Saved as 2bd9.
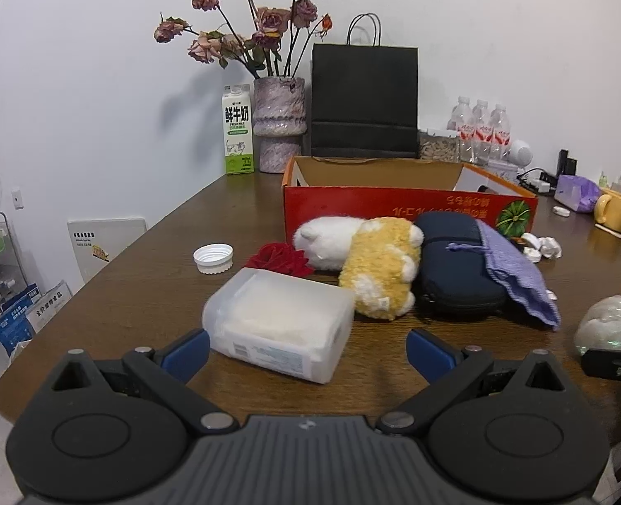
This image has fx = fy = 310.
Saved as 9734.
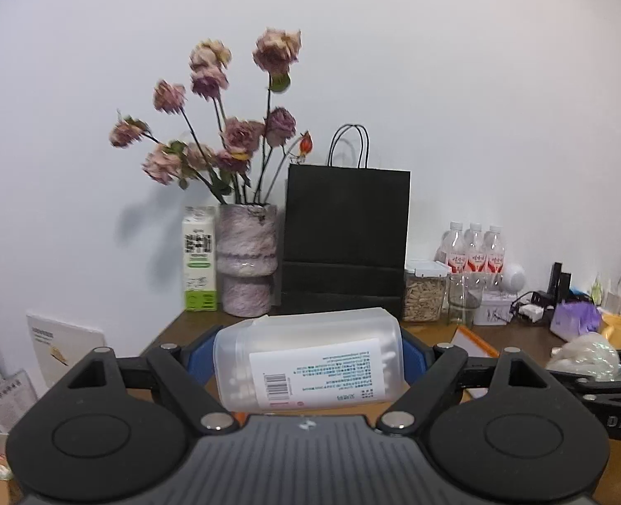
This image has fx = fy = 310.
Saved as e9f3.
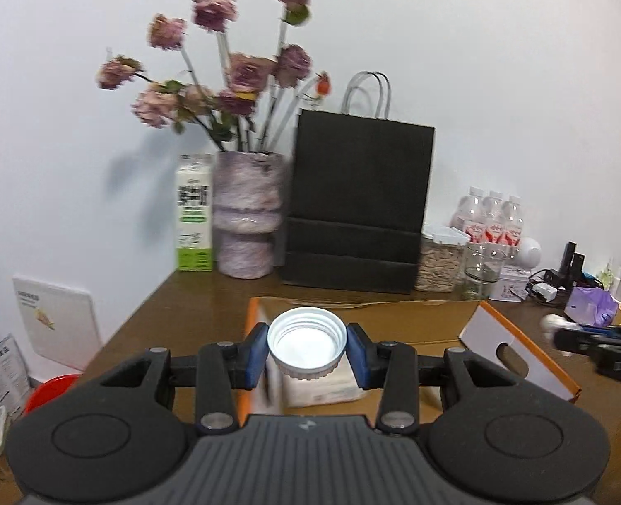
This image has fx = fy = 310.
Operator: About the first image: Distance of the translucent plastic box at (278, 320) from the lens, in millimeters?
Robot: about 177 millimeters
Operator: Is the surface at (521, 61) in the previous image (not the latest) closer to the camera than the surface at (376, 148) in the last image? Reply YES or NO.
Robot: NO
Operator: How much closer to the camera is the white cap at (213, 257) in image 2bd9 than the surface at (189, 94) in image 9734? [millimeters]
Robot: 383 millimeters
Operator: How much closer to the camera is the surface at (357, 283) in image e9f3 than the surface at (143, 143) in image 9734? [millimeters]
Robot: 110 millimeters
